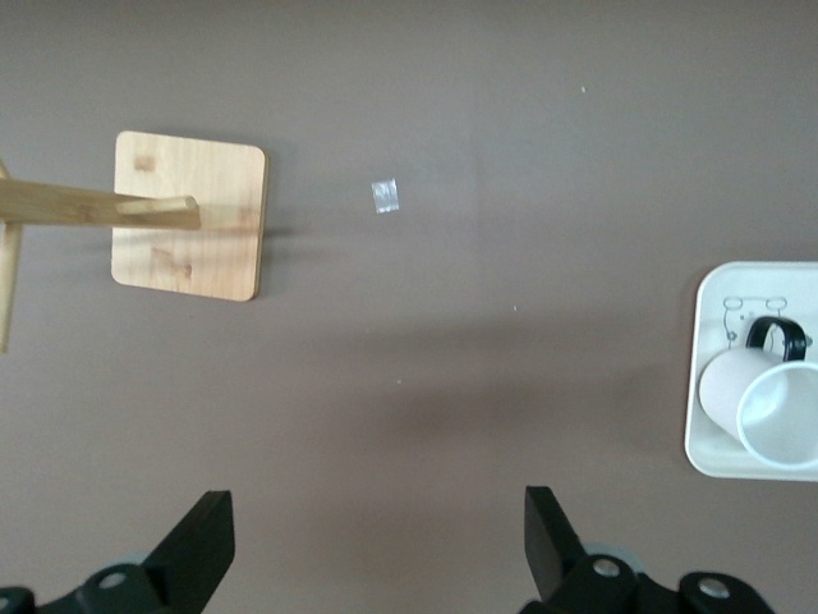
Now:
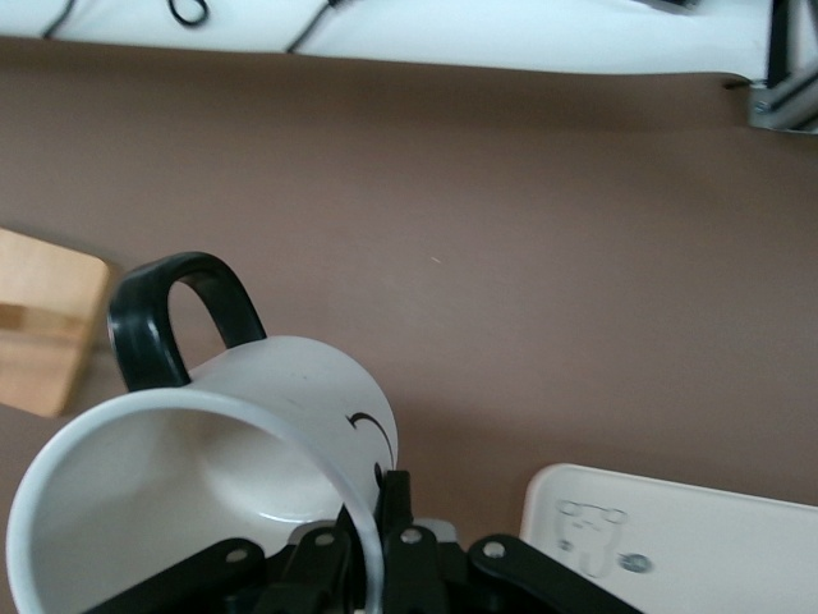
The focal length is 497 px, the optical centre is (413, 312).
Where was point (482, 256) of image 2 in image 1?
[630, 78]
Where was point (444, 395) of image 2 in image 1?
[606, 220]
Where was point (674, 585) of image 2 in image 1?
out of view
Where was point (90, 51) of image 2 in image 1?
out of view
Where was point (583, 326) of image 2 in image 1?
[737, 131]
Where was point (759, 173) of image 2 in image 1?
out of view
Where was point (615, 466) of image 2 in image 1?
[774, 259]
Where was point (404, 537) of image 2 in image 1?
on the gripper
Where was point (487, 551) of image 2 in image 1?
on the gripper
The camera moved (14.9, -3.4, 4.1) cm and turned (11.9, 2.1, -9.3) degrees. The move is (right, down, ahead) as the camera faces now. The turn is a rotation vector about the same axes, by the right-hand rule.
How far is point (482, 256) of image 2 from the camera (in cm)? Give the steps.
In image 1: (630, 78)
Lens distortion: small
Without the rotation = (630, 78) rotated by (-11.9, -2.1, 9.3) degrees = (620, 229)
Parallax in x = 620 - 482 = 138 px
Pixels from centre = 620 - 413 = 207 px
Depth = (focal length · move right - pixels from centre · move ahead) / parallax = (497 · 14.9 - 207 · 4.1) / 138 = (7405.3 - 848.7) / 138 = 6556.6 / 138 = 47.5 cm
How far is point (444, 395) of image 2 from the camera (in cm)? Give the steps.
In image 1: (606, 220)
Lens distortion: small
Without the rotation = (606, 220) rotated by (-11.9, -2.1, 9.3) degrees = (587, 354)
Parallax in x = 587 - 444 = 143 px
Pixels from centre = 587 - 413 = 174 px
Depth = (focal length · move right - pixels from centre · move ahead) / parallax = (497 · 14.9 - 174 · 4.1) / 143 = (7405.3 - 713.4) / 143 = 6691.9 / 143 = 46.8 cm
